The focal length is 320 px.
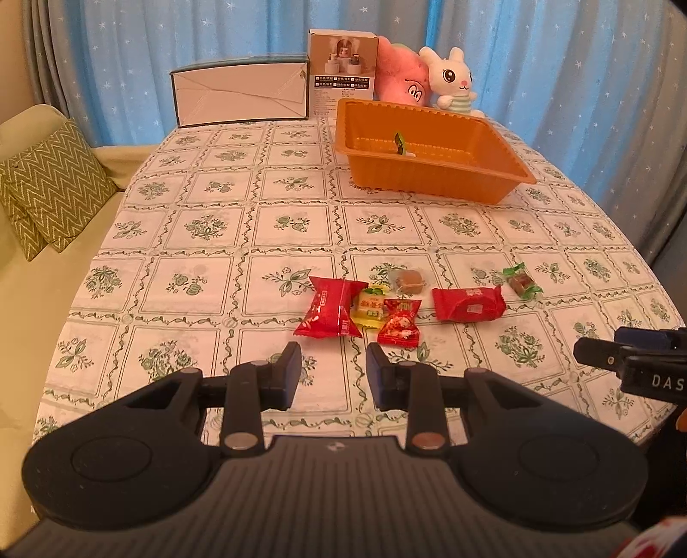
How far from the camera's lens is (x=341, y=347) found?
0.25 m

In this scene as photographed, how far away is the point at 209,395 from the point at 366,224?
30.3 centimetres

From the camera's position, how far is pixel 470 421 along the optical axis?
77 millimetres

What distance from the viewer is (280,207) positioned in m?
0.38

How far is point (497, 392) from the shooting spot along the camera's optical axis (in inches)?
3.15

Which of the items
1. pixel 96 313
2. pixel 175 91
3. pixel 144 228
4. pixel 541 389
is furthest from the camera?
pixel 175 91

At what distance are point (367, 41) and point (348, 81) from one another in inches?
3.77

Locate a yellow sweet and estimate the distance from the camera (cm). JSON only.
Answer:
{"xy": [371, 305], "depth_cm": 26.7}

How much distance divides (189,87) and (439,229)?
1.765 feet

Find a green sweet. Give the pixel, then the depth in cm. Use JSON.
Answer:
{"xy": [521, 283], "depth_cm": 29.3}

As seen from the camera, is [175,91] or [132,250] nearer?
[132,250]

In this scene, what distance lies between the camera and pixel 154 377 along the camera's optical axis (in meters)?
0.22

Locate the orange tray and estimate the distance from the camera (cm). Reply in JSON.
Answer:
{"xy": [429, 181], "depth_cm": 39.3}

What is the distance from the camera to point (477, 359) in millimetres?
246

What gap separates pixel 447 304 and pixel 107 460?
0.878ft

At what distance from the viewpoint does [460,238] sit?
0.36 meters

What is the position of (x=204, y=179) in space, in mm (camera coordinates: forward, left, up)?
(419, 187, 132)

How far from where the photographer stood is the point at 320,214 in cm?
37.5

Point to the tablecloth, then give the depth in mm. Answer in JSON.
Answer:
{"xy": [206, 240], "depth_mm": 333}

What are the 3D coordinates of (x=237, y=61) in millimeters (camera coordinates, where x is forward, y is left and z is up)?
(508, 191, 410)

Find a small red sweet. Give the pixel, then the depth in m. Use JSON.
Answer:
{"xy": [400, 328], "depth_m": 0.251}

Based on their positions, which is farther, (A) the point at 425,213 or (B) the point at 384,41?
(B) the point at 384,41

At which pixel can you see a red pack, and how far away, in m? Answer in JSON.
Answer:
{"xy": [330, 311], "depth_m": 0.242}
